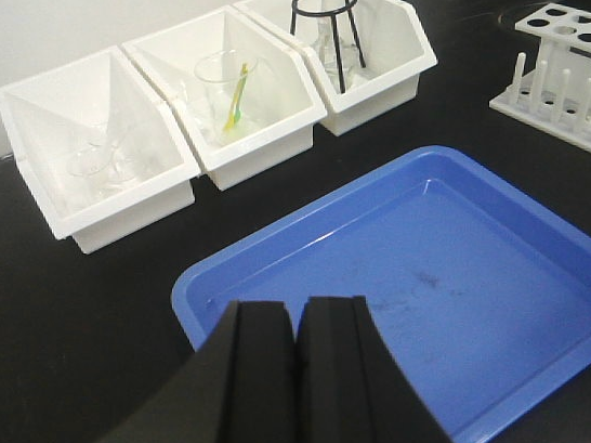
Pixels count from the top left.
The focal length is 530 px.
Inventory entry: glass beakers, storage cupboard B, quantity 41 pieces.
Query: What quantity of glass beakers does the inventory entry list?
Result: The entry lists 41 pieces.
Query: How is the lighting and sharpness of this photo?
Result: Brightly lit, slightly soft and grainy.
Query: Find the depth of the blue tray at [448, 277]. Use a full sentence.
Result: The blue tray at [448, 277] appears at a camera distance of 19.1 inches.
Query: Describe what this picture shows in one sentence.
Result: An empty blue tray sits on a black surface in front of three white bins holding clear containers and a black stand, with a white pegged rack to the right and dark gripper fingers in the foreground.
Query: Tell me the distance from the camera to the rack at [589, 72]. Use a full sentence.
Result: The estimated depth of the rack at [589, 72] from the camera is 22.2 inches.
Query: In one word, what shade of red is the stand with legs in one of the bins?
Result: Black
